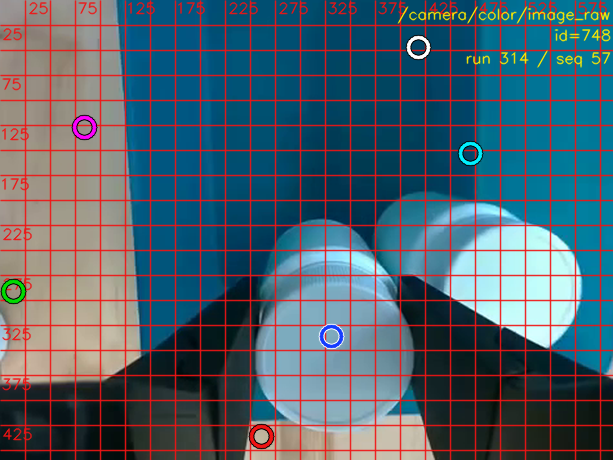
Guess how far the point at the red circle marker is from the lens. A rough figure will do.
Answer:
The depth is 0.18 metres.
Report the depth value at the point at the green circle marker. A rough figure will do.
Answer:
0.17 metres or so.
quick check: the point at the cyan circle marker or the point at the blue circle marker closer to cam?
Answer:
The point at the blue circle marker is in front.
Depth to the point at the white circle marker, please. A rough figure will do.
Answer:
About 0.16 metres from the camera.
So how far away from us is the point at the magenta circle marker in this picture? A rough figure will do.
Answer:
Approximately 0.16 metres.
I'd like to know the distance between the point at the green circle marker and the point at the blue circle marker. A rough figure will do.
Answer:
0.15 metres
